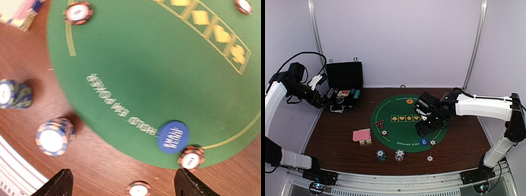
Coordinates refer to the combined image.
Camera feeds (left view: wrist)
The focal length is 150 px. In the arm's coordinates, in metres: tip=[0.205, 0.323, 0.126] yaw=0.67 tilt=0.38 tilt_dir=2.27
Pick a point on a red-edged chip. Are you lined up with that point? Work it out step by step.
Red-edged chip: at (190, 158)
Where the gripper would land: (124, 135)
Gap right in the picture: about 0.097 m
Gap up in the picture: about -0.040 m
Picture right, in the arm's axes = (cos(yaw), sin(yaw)) = (cos(0.67), sin(0.67)) = (0.784, 0.621)
Picture up, in the arm's axes = (-sin(yaw), cos(yaw)) = (-0.621, 0.784)
Move = gap right * picture right + gap up * picture up = 0.097 * (0.784, 0.621) + (-0.040) * (-0.621, 0.784) = (0.101, 0.029) m
Goal = tip + move = (0.205, 0.323) + (0.101, 0.029) = (0.306, 0.352) m
Length of the move = sqrt(0.101^2 + 0.029^2) = 0.105 m
Lined up (within 0.02 m)? 0.105 >= 0.02, so no
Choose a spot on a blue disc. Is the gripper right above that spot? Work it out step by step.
Blue disc: at (172, 136)
Where the gripper would land: (124, 135)
Gap right in the picture: about 0.067 m
Gap up in the picture: about -0.004 m
Picture right, in the arm's axes = (cos(yaw), sin(yaw)) = (cos(0.67), sin(0.67)) = (0.784, 0.621)
Picture up, in the arm's axes = (-sin(yaw), cos(yaw)) = (-0.621, 0.784)
Move = gap right * picture right + gap up * picture up = 0.067 * (0.784, 0.621) + (-0.004) * (-0.621, 0.784) = (0.055, 0.038) m
Goal = tip + move = (0.205, 0.323) + (0.055, 0.038) = (0.260, 0.361) m
Length of the move = sqrt(0.055^2 + 0.038^2) = 0.067 m
Lined up (within 0.02 m)? 0.067 >= 0.02, so no
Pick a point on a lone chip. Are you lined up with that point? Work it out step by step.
Lone chip: at (137, 189)
Where the gripper would land: (124, 135)
Gap right in the picture: about 0.020 m
Gap up in the picture: about -0.096 m
Picture right, in the arm's axes = (cos(yaw), sin(yaw)) = (cos(0.67), sin(0.67)) = (0.784, 0.621)
Picture up, in the arm's axes = (-sin(yaw), cos(yaw)) = (-0.621, 0.784)
Move = gap right * picture right + gap up * picture up = 0.020 * (0.784, 0.621) + (-0.096) * (-0.621, 0.784) = (0.075, -0.063) m
Goal = tip + move = (0.205, 0.323) + (0.075, -0.063) = (0.280, 0.260) m
Length of the move = sqrt(0.075^2 + (-0.063)^2) = 0.098 m
Lined up (within 0.02 m)? 0.098 >= 0.02, so no
